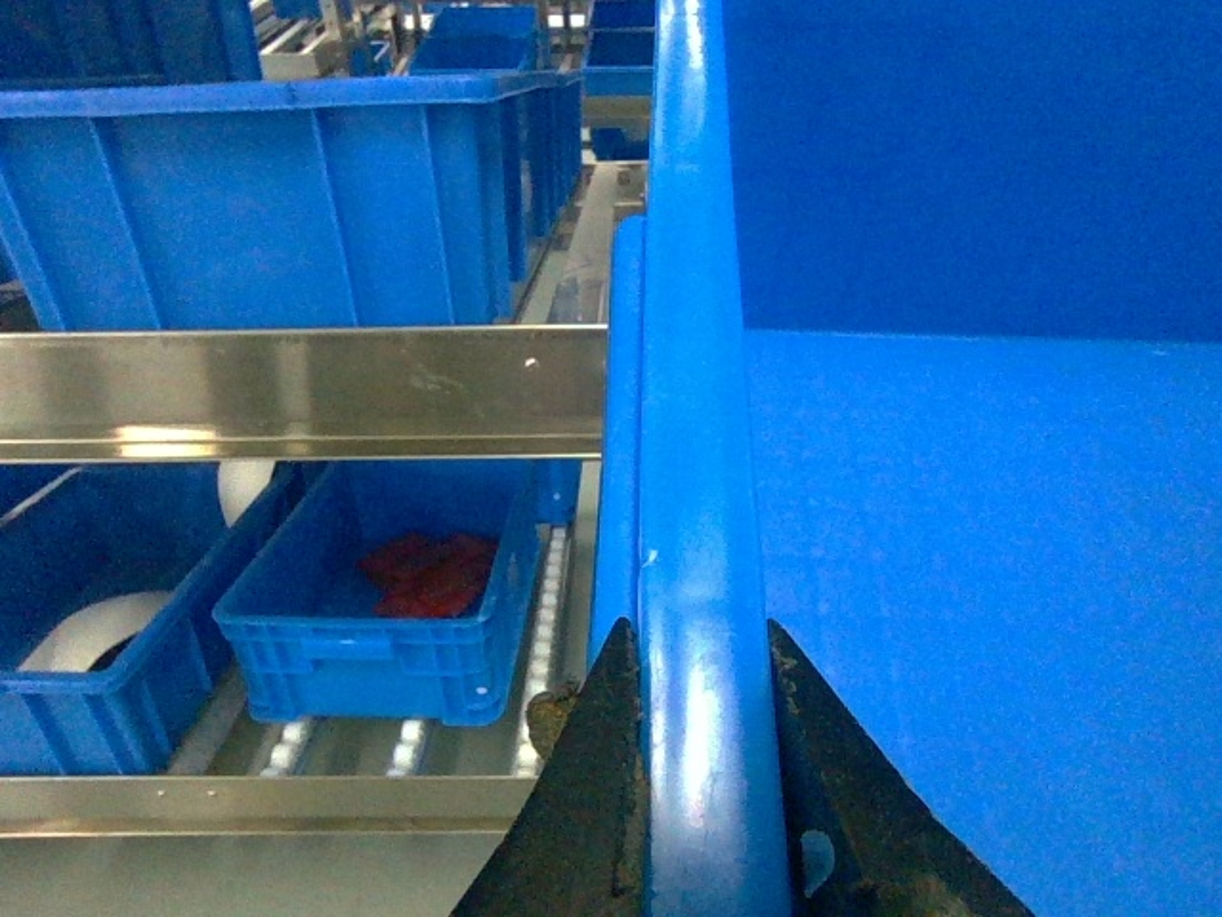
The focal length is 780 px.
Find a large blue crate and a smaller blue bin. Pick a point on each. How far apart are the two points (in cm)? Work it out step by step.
Large blue crate: pixel (58, 42), depth ≈ 85.2 cm
Smaller blue bin: pixel (302, 629), depth ≈ 85.5 cm
Difference in the image plane ≈ 70.2 cm
Depth difference = 85.5 - 85.2 = 0.3 cm
Total distance = √(difference in the image plane² + depth difference²) = √(70.2² + 0.3²) = 70.2 cm
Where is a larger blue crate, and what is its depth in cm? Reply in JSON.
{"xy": [149, 698], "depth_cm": 83.1}
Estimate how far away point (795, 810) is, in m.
0.082
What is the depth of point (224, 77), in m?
1.041
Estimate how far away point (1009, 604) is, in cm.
26.1
